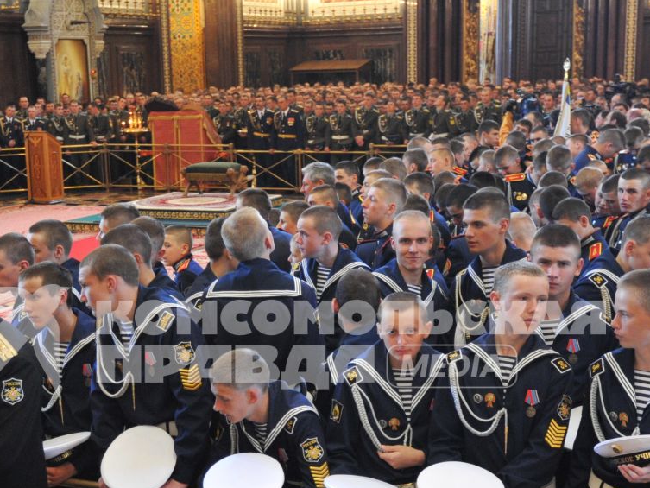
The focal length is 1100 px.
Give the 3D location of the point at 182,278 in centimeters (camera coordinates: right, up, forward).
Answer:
(-82, -20, 632)

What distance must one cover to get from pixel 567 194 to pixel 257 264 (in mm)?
2489

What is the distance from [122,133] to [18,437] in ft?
60.9

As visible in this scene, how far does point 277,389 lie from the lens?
405 cm

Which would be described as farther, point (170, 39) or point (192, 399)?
point (170, 39)

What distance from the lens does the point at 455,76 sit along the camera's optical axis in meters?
33.4

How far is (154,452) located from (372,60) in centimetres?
3034

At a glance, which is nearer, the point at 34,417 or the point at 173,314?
the point at 34,417

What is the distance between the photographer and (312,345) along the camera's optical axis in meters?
5.57

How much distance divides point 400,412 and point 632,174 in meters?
3.60

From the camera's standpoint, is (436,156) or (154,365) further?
(436,156)

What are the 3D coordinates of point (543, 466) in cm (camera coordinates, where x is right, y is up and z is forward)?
(75, -77, 377)

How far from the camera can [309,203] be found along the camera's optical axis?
7.76 m

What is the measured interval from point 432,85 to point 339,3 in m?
7.01

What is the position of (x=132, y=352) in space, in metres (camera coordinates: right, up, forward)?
(-0.77, -0.43, 4.35)

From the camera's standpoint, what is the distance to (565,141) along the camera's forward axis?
1068 centimetres

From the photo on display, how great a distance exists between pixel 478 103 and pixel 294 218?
17338 mm

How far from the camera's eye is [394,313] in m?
3.88

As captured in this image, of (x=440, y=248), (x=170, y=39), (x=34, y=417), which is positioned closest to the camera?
(x=34, y=417)

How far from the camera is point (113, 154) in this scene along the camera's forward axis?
21.5 m

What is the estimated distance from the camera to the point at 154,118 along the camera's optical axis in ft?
68.8

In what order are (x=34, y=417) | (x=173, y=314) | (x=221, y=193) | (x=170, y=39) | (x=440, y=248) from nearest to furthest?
(x=34, y=417), (x=173, y=314), (x=440, y=248), (x=221, y=193), (x=170, y=39)

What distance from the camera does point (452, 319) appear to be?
6.33 m
